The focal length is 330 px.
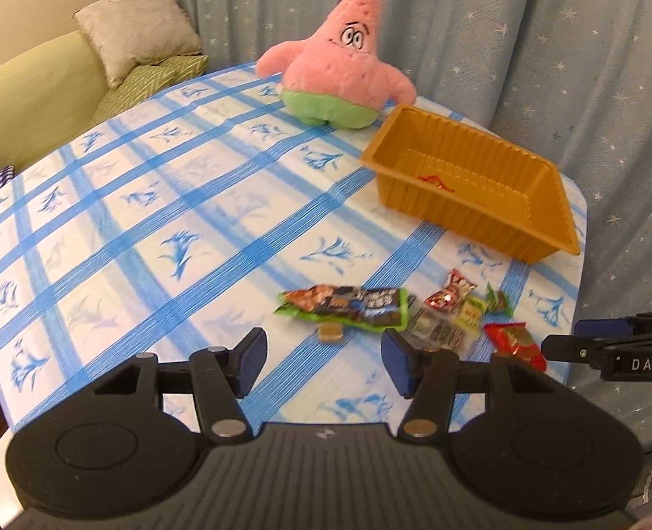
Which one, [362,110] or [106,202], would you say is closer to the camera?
[106,202]

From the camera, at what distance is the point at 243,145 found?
0.448m

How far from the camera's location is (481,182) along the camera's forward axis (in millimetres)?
450

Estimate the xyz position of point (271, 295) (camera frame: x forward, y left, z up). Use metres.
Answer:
(0.304, 0.051, -0.029)

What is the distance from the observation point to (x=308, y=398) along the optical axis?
0.246 metres

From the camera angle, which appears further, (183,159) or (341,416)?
(183,159)

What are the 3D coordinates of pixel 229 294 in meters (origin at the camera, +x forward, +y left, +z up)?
(0.299, 0.091, -0.028)

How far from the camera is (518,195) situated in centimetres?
44.4

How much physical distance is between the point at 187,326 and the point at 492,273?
325 mm

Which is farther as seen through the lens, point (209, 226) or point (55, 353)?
point (209, 226)

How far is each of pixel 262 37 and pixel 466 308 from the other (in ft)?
3.347

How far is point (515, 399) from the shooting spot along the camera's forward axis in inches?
2.52

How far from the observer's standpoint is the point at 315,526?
3.8 centimetres

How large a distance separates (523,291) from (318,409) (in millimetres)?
261

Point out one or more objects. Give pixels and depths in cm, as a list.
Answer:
- grey cushion (136, 35): 83.0 cm
- blue-and-white checked tablecloth (167, 206): 36.2 cm
- long green-and-black packet (347, 305): 27.2 cm

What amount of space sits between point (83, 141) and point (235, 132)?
0.987ft

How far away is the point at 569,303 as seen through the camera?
319mm

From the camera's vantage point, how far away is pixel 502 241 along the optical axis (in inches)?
13.45
